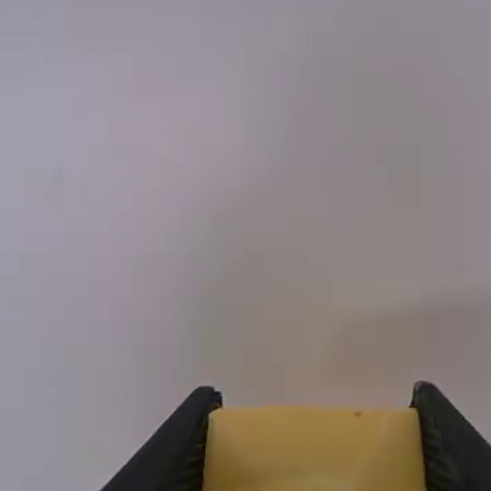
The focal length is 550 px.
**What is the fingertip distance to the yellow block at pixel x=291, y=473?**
approx 2.0 cm

